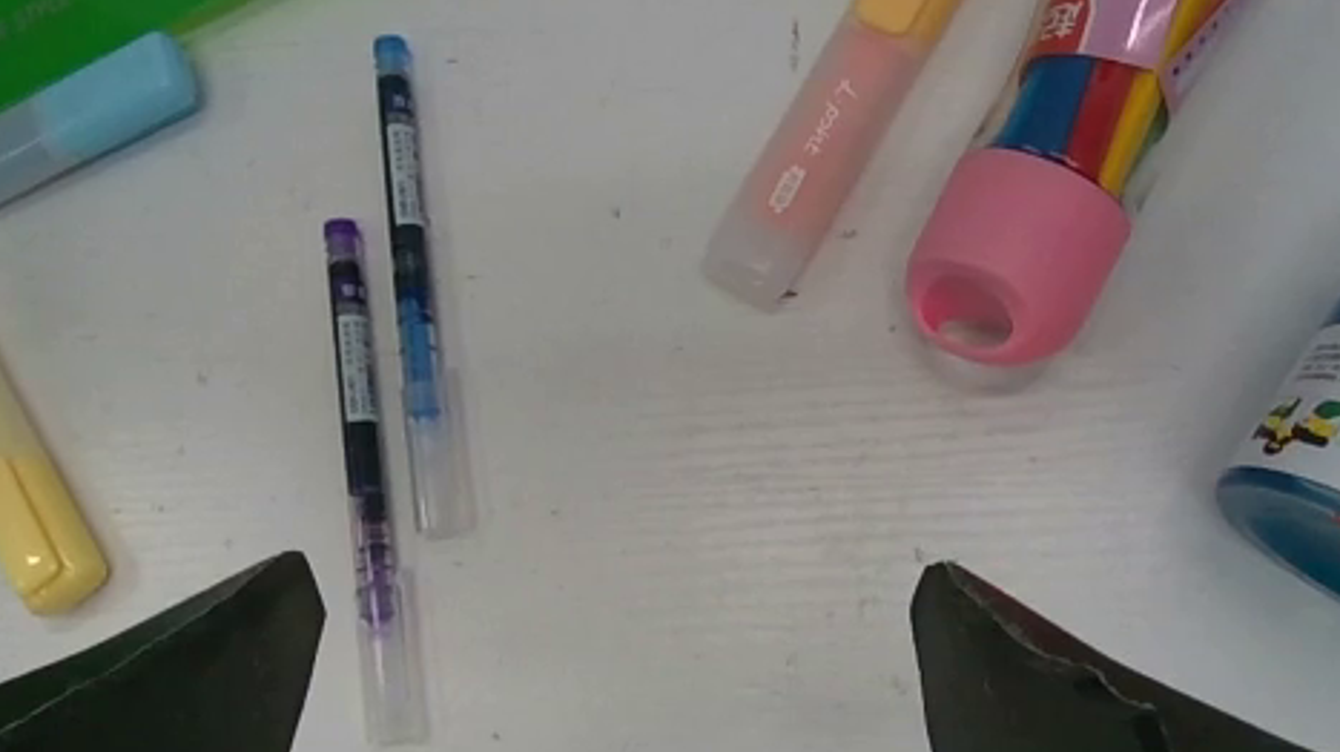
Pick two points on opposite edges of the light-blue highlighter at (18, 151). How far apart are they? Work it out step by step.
Real size ≈ 2.3 cm
Opposite edges: (0, 114), (36, 186)
Size in pixels = √((36 - 0)² + (186 - 114)²) = 80 px
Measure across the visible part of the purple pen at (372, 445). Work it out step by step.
Real size ≈ 14.0 cm
Opposite edges: (354, 224), (398, 741)
Size in pixels = √((398 - 354)² + (741 - 224)²) = 519 px
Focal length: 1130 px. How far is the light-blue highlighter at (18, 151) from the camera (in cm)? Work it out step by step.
Depth = focal length · real size / size in pixels = 1130 · 2.3 / 80 = 32.5 cm
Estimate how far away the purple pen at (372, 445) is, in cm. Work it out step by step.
Depth = focal length · real size / size in pixels = 1130 · 14.0 / 519 = 30.5 cm
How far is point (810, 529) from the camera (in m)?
0.279
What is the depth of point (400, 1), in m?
0.323
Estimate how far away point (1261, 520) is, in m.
0.238
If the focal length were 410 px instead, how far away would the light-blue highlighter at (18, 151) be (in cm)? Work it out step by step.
Depth = focal length · real size / size in pixels = 410 · 2.3 / 80 = 11.8 cm
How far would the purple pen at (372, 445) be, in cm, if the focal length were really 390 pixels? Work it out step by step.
Depth = focal length · real size / size in pixels = 390 · 14.0 / 519 = 10.5 cm
